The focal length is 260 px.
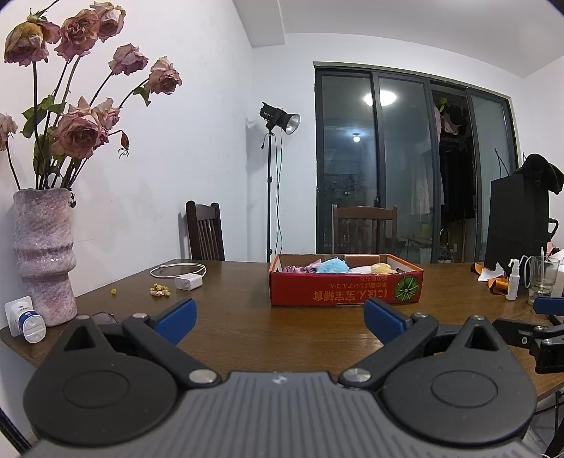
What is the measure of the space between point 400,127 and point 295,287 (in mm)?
2310

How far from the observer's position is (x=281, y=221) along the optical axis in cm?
224.9

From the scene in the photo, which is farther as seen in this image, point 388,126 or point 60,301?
point 388,126

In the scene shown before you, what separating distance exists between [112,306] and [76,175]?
0.906 ft

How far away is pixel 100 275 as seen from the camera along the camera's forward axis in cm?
58.3

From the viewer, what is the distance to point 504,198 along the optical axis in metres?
0.629

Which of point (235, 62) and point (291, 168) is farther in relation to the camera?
point (291, 168)

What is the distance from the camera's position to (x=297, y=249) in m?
2.262

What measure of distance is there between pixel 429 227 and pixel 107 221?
251.9 cm

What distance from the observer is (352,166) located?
7.507 ft

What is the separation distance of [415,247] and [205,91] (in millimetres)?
2216

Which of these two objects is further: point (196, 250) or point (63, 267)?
point (196, 250)

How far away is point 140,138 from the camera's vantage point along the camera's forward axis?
0.735 m

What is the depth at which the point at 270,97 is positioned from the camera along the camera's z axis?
2.165m

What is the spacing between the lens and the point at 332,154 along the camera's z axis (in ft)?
7.521

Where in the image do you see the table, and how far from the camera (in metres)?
(246, 334), 0.394 metres

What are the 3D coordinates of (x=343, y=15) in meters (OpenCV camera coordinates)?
(0.572, -2.012, 1.722)

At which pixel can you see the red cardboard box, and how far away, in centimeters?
(345, 290), 50.8 centimeters

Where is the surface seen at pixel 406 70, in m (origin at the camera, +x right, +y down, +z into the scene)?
(1.237, -1.635, 2.007)
